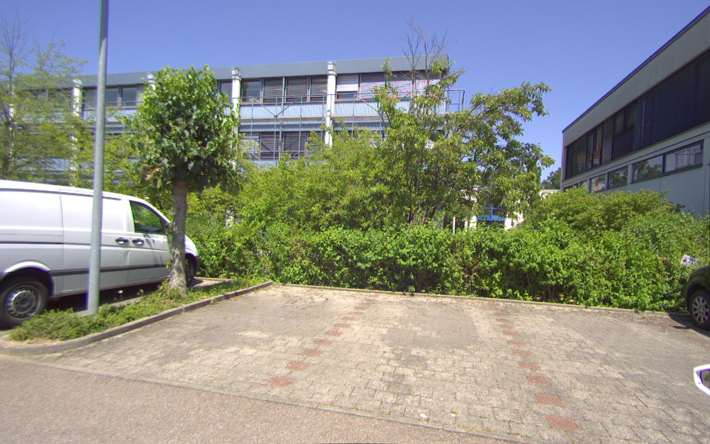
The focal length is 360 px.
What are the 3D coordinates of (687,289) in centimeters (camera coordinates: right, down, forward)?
(564, 106, 622)

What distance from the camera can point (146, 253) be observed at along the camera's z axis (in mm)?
6892

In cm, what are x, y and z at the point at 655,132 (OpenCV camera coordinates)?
(1338, -398, 1639)

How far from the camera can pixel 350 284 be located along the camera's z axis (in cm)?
866

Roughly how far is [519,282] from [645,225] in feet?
15.4

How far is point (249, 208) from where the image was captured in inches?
417

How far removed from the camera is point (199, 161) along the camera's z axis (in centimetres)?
610

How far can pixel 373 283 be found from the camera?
27.7 ft

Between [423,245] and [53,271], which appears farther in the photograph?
[423,245]

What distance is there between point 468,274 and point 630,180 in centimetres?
1507

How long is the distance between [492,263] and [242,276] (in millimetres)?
5737

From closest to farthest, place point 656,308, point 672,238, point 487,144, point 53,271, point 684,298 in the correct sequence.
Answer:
point 53,271 → point 684,298 → point 656,308 → point 672,238 → point 487,144

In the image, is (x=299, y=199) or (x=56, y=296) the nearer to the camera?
(x=56, y=296)

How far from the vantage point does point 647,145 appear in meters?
16.7

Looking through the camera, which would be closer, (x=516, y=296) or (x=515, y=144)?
(x=516, y=296)

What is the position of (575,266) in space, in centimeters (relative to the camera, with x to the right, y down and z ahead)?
(444, 81, 741)

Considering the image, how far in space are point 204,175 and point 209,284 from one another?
228cm

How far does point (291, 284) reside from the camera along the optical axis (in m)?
8.34

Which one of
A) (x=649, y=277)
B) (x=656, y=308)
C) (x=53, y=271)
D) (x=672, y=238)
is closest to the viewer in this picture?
(x=53, y=271)

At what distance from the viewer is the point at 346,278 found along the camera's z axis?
28.4ft

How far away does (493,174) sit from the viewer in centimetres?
968

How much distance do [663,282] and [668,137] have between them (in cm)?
1158

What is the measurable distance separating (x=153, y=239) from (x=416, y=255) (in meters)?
5.34
